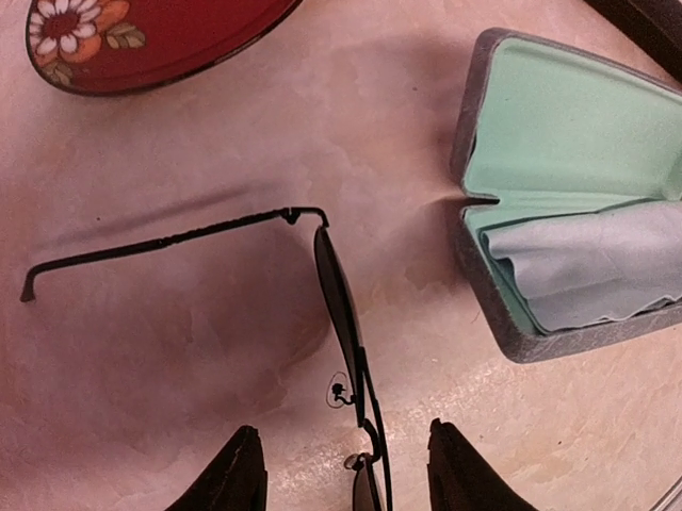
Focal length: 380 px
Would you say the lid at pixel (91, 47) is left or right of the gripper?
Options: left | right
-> left
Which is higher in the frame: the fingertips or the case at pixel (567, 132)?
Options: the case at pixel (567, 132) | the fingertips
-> the case at pixel (567, 132)
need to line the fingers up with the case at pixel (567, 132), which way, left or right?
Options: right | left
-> right
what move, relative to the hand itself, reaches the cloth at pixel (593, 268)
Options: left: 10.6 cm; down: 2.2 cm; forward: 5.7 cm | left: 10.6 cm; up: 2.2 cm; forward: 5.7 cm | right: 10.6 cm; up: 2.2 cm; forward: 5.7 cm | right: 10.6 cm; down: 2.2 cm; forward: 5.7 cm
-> right: 10.6 cm; up: 2.2 cm; forward: 5.7 cm
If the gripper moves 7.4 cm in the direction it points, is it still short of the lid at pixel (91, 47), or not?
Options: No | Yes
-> Yes
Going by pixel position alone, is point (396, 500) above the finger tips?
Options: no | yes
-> no
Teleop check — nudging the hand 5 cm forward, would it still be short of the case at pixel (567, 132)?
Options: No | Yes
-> Yes
